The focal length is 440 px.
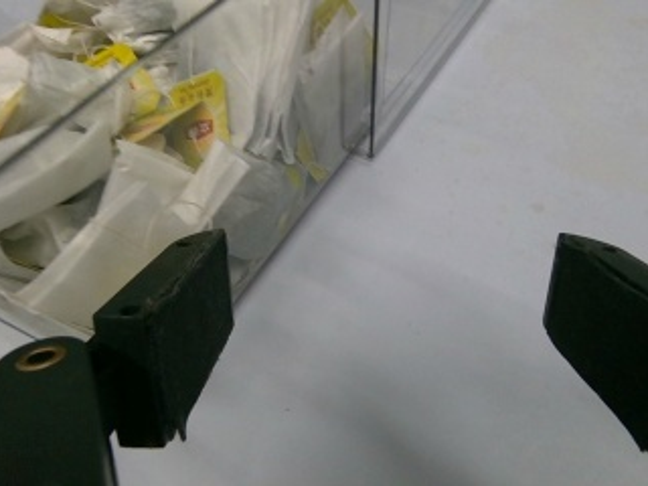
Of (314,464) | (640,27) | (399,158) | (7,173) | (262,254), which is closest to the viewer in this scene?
(7,173)

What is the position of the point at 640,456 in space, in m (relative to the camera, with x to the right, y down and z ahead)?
(0.099, 0.067, 0.130)

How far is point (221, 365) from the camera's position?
157mm

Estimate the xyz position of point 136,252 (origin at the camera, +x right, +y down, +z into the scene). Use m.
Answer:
(-0.048, 0.002, 0.115)

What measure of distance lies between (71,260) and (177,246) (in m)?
0.04

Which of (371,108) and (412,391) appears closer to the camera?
(412,391)

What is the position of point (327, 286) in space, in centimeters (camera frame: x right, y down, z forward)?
(0.2, 1.7, 17.2)

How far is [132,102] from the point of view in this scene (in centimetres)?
16.3

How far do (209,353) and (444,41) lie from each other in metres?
0.24

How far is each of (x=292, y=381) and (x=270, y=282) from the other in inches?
1.60

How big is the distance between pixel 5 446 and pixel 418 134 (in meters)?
0.20

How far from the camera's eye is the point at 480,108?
0.741ft

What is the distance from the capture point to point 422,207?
7.50 inches

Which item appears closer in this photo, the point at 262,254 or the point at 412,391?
the point at 412,391

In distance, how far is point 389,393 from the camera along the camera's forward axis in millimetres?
147

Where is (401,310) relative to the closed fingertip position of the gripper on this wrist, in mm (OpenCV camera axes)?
(14, 17, 52)

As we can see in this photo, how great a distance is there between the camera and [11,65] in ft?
0.57

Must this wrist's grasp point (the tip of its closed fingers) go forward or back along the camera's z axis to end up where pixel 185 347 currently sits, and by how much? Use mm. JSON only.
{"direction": "back", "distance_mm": 35}

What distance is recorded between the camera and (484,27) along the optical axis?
27.0 centimetres

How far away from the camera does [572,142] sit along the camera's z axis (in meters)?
0.21

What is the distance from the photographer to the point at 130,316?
0.07m

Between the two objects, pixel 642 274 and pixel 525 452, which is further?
pixel 525 452

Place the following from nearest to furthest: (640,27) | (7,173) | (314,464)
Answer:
(7,173), (314,464), (640,27)

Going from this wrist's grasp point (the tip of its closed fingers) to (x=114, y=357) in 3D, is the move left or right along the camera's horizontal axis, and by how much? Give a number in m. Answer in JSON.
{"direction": "left", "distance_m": 0.047}

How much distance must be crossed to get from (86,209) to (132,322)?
8.2cm

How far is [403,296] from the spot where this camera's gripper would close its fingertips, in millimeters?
59

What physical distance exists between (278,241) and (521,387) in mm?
102
